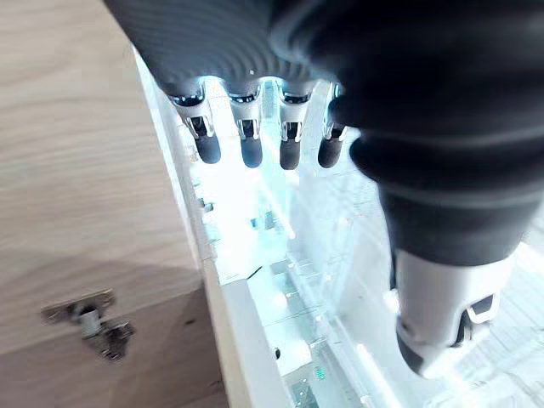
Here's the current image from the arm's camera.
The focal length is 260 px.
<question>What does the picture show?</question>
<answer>A black and silver robotic hand is seen over a brightly lit white space beside wood-look panels.</answer>
<question>Point (19, 389) closer than point (76, 149)? Return a boolean.</question>
<answer>false</answer>
<question>Which of the two, point (456, 295) or the hinge at (86, 323), is further from the camera?</question>
<answer>hinge at (86, 323)</answer>
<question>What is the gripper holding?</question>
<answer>Nothing that can be seen</answer>
<question>What's the distance to point (10, 382) from the camera position in inches? Digits only.</question>
<answer>10.6</answer>
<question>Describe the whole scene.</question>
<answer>A robotic hand with black and silver fingers reaches in from the top and right of the view. Below it is a very bright, overexposed white area with some clear, glassy-looking shapes. On the left are pale wood-look panels with a metal hinge.</answer>
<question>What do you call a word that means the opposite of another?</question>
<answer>An antonym</answer>
